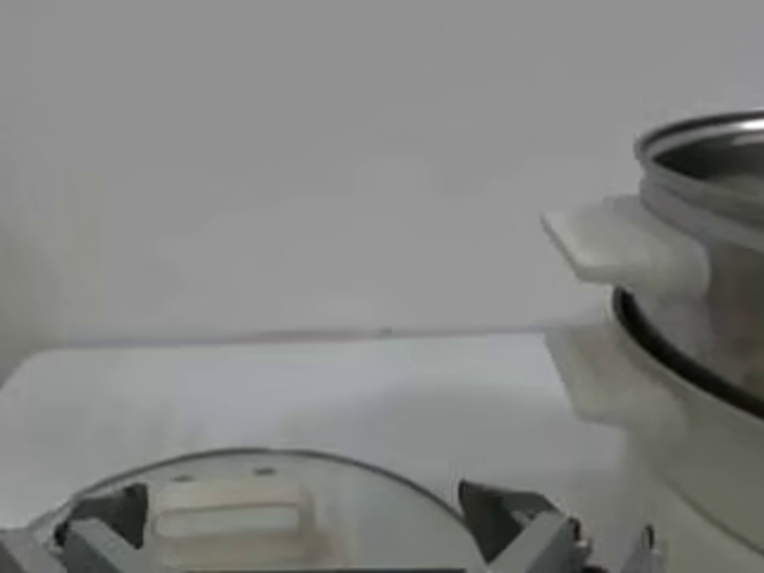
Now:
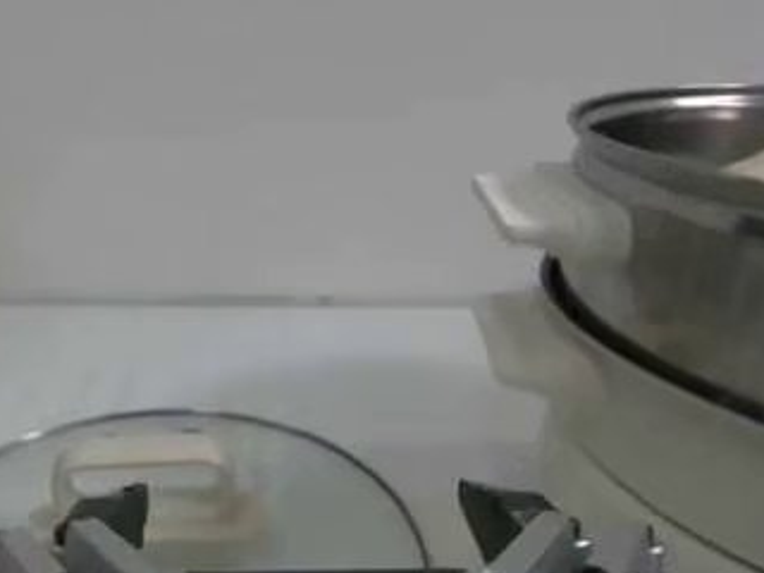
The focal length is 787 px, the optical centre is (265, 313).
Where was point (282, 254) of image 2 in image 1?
[345, 287]
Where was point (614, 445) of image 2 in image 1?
[700, 478]
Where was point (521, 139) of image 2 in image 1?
[581, 163]
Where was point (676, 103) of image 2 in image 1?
[745, 127]
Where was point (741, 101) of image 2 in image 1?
out of view
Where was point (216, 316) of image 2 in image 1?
[281, 351]
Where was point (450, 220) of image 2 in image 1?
[511, 247]
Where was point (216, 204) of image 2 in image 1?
[277, 241]
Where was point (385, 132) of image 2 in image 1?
[442, 163]
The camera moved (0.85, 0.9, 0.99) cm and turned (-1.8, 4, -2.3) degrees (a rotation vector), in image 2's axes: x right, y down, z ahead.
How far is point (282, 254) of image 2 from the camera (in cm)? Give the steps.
Same point in image 1: (345, 287)
Lens distortion: small
With the camera's turn undone = (345, 287) rotated by (1.8, -4, 2.3) degrees = (291, 265)
Shift in y = 265 - 254 = 11 px
Pixels from centre = 265 - 313 = -48 px
Depth = (focal length × move down - pixels from centre × move ahead) / shift = (787 × 0.9 - (-48) × 0.99) / 11 = (708.3 - (-47.52)) / 11 = 755.82 / 11 = 68.7 cm
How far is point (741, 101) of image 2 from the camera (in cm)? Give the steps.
Same point in image 1: out of view, so can't triangulate
Estimated depth ≈ 41.0 cm
